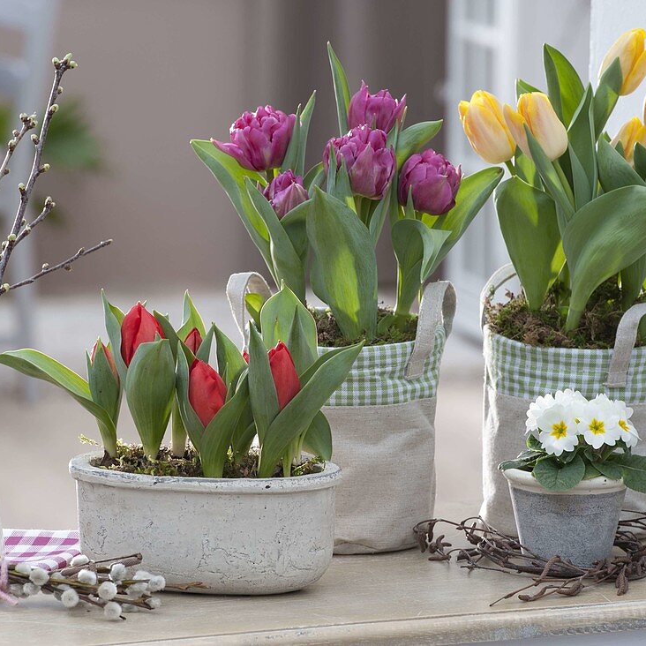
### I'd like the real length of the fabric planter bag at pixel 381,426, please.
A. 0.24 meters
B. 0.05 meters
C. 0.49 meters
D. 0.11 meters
A

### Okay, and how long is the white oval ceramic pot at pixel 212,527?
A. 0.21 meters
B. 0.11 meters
A

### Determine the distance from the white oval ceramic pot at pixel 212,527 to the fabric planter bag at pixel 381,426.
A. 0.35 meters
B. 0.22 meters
B

